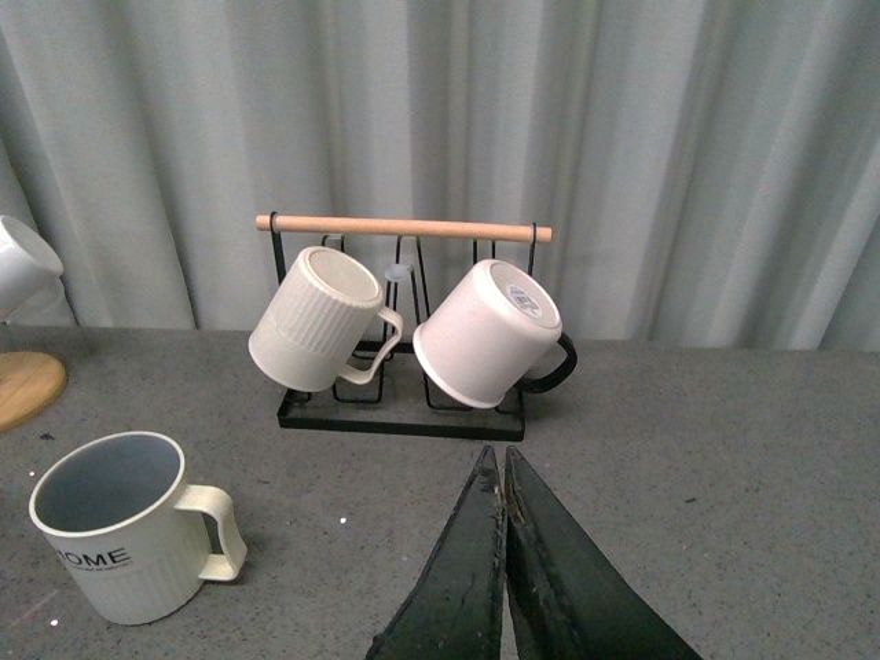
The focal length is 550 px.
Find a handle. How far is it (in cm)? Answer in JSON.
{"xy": [209, 501], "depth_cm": 32.4}
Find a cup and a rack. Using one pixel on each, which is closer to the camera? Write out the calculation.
Cup: pixel (117, 509), depth ≈ 36.2 cm
Rack: pixel (402, 404), depth ≈ 53.5 cm
Compare the depths: 36.2 < 53.5
Closer: cup
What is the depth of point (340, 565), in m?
0.384
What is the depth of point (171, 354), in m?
0.609
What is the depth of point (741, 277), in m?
0.604
